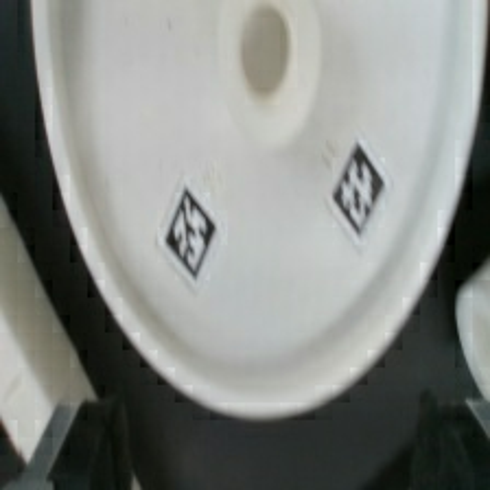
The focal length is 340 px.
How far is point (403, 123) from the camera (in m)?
0.175
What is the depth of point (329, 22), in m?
0.166
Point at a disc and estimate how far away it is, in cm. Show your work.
Position in the image: (261, 195)
Endpoints: (68, 208), (453, 208)
Span in pixels = 453 - 68 = 385 px
Real span: about 18.7 cm
Depth = focal length * real span / span in pixels = 340 * 18.7 / 385 = 16.5 cm
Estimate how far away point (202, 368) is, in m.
0.179
